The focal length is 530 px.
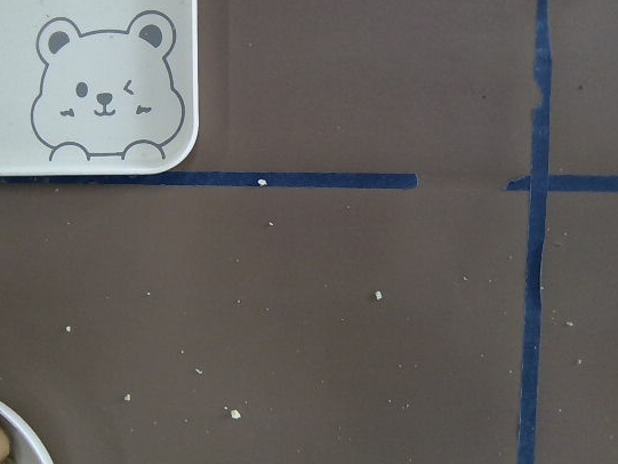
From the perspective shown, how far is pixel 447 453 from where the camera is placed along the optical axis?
0.35m

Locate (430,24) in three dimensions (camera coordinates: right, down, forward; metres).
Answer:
(0.076, -0.130, 0.330)

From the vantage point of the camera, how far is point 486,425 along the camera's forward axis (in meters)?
0.34

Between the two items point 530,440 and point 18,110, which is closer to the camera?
point 530,440

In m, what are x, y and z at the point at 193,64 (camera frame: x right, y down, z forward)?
(-0.078, -0.114, 0.353)

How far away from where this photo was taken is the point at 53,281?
382 mm

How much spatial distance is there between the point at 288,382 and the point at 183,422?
0.08 metres

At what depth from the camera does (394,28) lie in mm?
334

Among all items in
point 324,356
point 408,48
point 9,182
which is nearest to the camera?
point 408,48

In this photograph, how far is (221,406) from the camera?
14.52 inches

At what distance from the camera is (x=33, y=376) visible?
0.39m

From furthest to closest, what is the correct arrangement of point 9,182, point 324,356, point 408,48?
1. point 9,182
2. point 324,356
3. point 408,48

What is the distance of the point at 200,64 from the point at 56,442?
0.30 meters

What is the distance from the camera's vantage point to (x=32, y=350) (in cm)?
38.8

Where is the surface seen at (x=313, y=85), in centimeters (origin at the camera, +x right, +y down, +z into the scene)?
(0.3, -9.6, 34.4)

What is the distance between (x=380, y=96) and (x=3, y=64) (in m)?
0.28

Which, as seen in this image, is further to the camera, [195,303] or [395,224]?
[195,303]

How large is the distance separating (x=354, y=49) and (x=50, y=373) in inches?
12.47

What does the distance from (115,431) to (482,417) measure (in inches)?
10.00

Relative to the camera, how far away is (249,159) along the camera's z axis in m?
0.35

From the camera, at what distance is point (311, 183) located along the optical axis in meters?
0.35

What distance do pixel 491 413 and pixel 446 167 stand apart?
0.16 m
